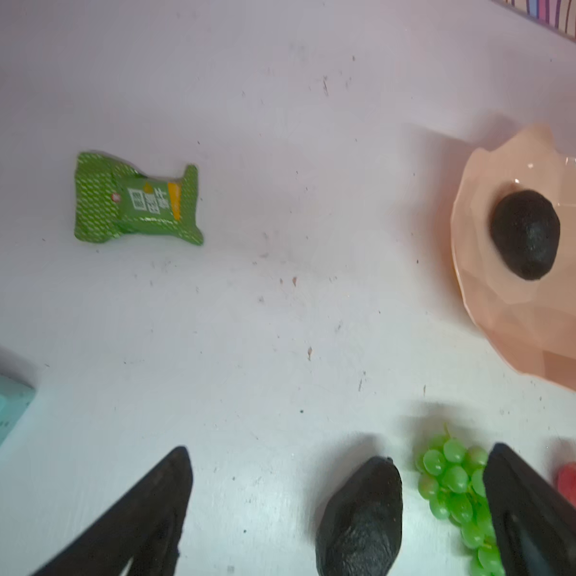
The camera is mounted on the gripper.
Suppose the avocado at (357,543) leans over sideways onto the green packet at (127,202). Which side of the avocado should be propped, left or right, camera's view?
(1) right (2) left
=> 2
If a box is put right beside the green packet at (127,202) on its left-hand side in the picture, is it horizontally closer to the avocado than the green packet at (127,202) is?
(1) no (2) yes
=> 1
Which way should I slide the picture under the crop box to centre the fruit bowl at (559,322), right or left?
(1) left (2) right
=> 1
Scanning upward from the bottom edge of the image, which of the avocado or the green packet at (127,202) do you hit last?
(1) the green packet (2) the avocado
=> 1
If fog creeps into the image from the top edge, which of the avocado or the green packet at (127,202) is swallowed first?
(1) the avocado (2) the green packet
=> 2
